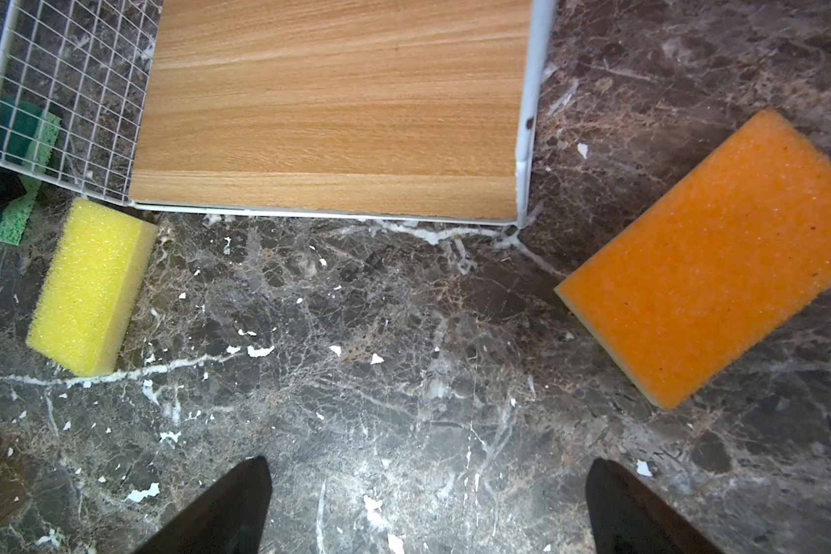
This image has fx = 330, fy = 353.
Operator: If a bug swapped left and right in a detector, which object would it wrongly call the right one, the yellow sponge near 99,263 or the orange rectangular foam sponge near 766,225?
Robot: the yellow sponge
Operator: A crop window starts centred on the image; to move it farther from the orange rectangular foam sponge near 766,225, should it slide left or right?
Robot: left
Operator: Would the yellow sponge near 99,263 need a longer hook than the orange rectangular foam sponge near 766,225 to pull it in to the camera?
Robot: yes
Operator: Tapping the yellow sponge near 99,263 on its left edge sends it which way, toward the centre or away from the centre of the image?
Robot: toward the centre
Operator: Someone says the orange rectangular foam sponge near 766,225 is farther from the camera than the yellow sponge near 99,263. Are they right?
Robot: no
